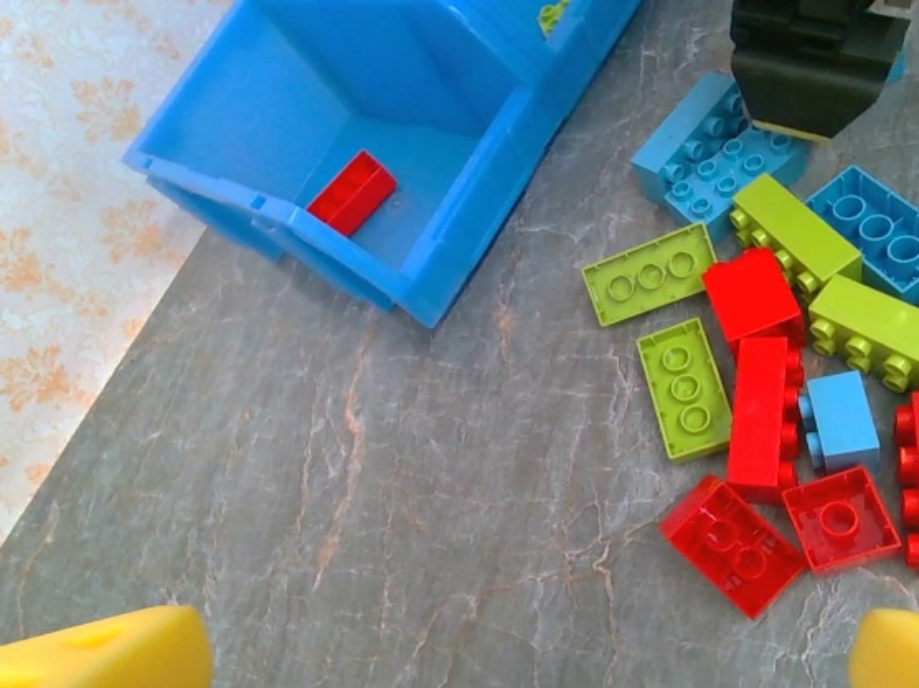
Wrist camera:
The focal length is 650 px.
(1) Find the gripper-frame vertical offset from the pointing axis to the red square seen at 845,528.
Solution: The up/down offset of the red square seen at 845,528 from the tool axis, in the end effector's frame, is 3.1 in down.
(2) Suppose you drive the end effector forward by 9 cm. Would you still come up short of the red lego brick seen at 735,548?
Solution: Yes
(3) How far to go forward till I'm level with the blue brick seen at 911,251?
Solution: 8.0 in forward.
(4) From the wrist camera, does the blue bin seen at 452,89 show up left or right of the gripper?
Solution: Left, as far as I can tell.
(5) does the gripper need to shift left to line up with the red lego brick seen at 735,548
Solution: No
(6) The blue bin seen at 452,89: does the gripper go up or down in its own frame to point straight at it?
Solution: For pointing at the blue bin seen at 452,89, the required vertical shift in gripper coordinates is up.
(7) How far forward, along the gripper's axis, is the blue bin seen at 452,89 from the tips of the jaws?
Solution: Around 14.8 in to go.
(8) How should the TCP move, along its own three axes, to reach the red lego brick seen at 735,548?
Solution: The gripper should go 3.2 in right, 3.7 in down and 5.4 in forward.
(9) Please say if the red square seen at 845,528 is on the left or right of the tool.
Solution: Confirmed: right.
